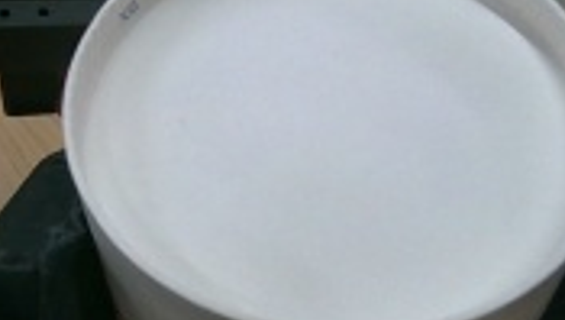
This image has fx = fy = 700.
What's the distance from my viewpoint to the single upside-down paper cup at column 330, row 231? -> 6.8cm
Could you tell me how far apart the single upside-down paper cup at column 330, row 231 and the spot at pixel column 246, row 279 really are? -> 0.9cm
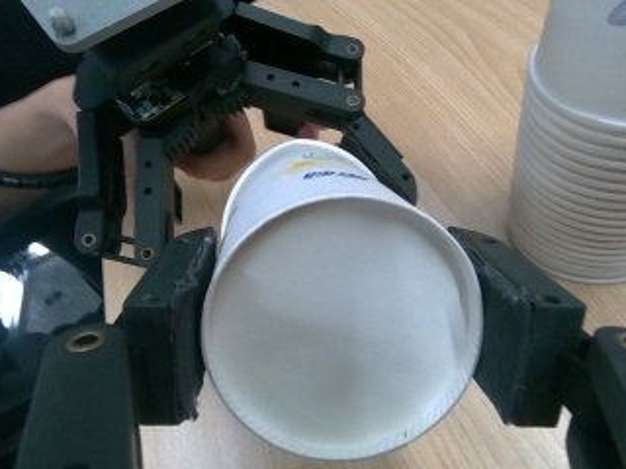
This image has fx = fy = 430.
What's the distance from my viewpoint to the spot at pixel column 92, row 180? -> 15.3cm
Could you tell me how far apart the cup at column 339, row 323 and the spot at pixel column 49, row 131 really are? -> 24.2cm
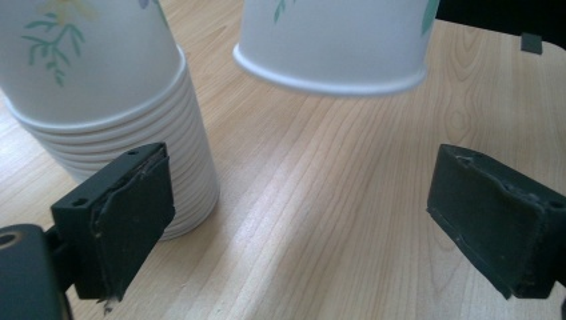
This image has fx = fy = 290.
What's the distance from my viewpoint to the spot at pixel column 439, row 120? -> 25.8cm
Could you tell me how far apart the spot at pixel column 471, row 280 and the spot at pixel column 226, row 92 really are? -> 23.9cm
